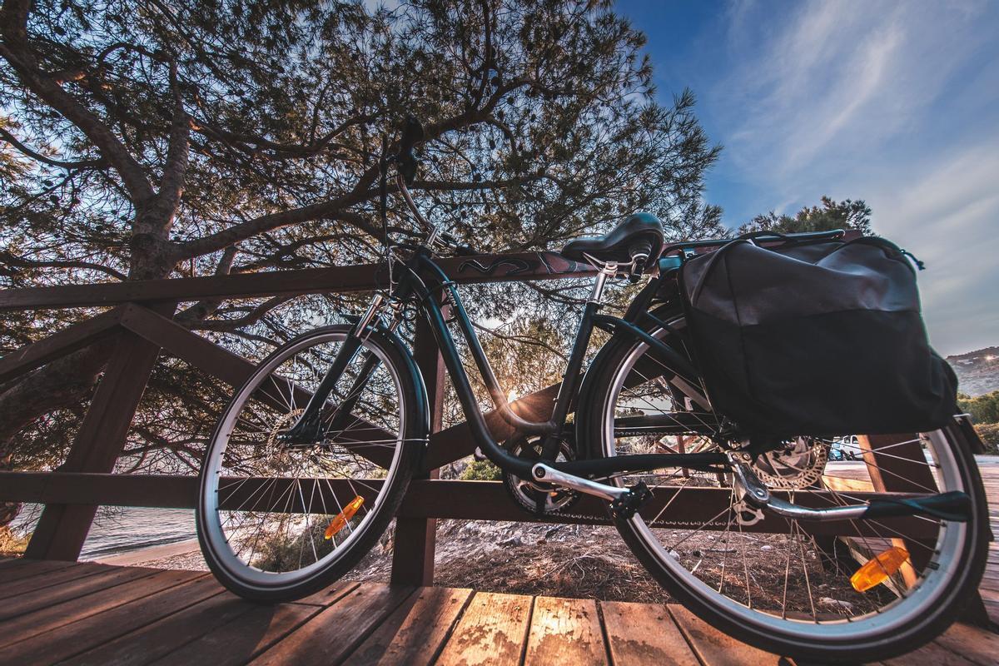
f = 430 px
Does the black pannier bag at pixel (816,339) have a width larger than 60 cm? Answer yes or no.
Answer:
No
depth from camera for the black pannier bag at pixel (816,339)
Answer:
Roughly 56.6 cm from the viewpoint.
